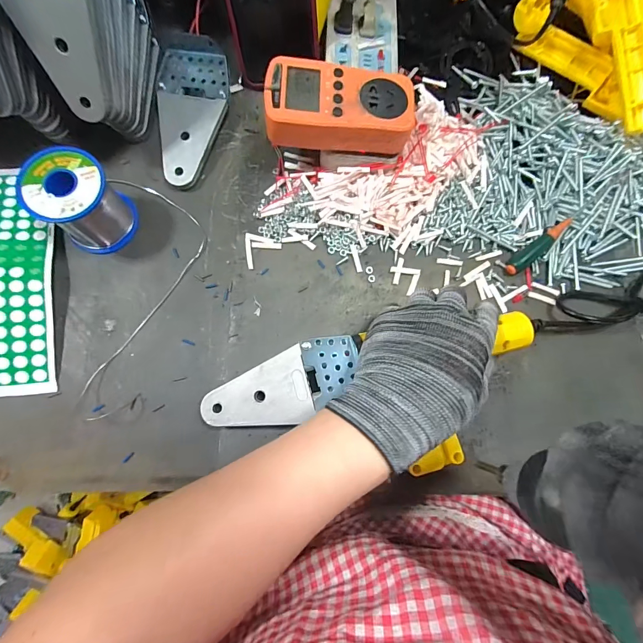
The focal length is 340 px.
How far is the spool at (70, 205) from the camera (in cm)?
30.1
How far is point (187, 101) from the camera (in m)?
0.32
